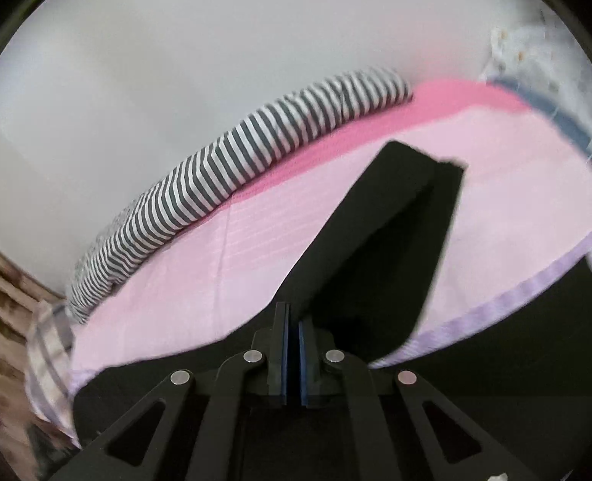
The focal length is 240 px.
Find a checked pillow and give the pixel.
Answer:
(46, 357)

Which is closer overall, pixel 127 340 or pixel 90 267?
pixel 127 340

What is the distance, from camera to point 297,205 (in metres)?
0.291

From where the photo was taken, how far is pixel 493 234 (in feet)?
0.523

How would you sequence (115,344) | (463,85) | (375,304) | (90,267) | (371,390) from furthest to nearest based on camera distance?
(90,267) > (115,344) > (463,85) > (375,304) > (371,390)

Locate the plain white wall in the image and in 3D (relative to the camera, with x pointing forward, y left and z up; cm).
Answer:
[179,67], at (30.9, 21.1, 32.3)

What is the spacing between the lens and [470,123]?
0.232 m

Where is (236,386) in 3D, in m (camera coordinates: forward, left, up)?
(0.062, 0.018, -0.045)

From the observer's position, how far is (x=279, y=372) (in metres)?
0.073

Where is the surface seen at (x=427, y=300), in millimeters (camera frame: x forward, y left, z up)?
(164, -106, -47)

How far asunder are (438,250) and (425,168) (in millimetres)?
92

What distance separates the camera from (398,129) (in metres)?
0.285

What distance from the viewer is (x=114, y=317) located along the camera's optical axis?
0.375 meters

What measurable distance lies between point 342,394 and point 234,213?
12.34 inches

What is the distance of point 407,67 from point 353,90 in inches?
8.42

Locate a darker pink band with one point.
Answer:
(370, 124)

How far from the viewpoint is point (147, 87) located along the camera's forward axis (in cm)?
31.5

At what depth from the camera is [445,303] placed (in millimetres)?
155

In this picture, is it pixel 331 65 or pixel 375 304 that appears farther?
pixel 331 65

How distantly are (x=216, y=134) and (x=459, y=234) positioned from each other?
0.450 meters
